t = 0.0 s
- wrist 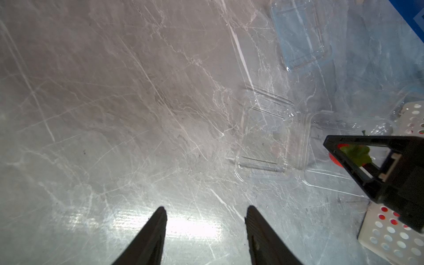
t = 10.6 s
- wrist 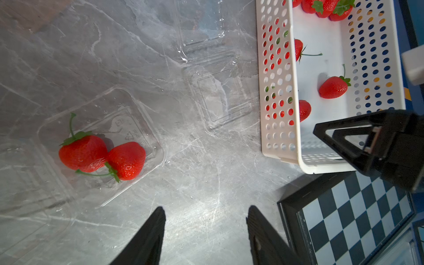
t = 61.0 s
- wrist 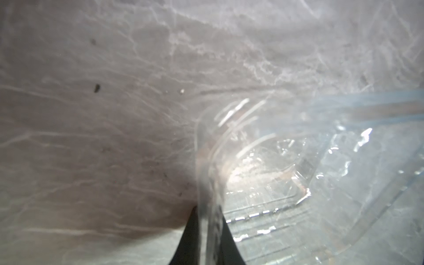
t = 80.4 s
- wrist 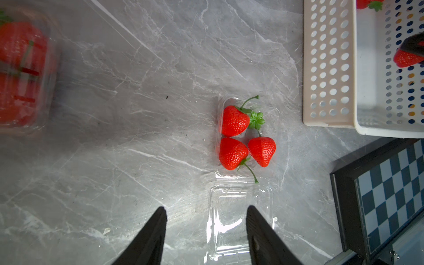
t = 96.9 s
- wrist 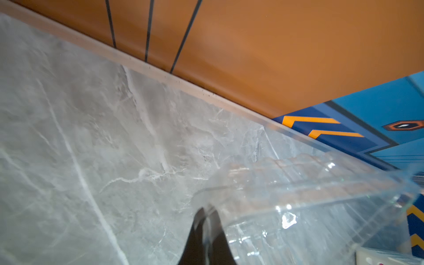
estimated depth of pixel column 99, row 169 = 5.6 inches
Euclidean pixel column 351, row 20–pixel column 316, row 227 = 11.9 inches
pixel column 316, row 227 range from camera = 10.6 inches
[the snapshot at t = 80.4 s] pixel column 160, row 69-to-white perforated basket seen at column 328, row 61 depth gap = 1.6 inches
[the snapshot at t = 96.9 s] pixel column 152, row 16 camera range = 5.7 inches
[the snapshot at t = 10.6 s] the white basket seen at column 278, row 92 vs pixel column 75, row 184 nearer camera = Pixel column 75, row 184
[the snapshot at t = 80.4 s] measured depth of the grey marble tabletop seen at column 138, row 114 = 7.3 inches
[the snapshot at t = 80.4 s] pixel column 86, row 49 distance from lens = 6.7 inches
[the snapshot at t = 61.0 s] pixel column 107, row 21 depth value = 2.6 inches
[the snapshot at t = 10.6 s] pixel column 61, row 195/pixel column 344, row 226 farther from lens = Pixel column 344, row 226
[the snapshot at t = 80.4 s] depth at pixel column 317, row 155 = 11.3 inches
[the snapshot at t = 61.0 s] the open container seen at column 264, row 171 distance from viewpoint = 4.0 inches
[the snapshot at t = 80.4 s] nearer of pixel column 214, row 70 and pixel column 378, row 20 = Pixel column 214, row 70
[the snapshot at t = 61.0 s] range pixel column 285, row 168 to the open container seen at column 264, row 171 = 0.7 inches
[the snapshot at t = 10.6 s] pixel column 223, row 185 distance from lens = 9.3 inches
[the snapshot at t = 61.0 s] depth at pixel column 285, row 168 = 4.2 inches
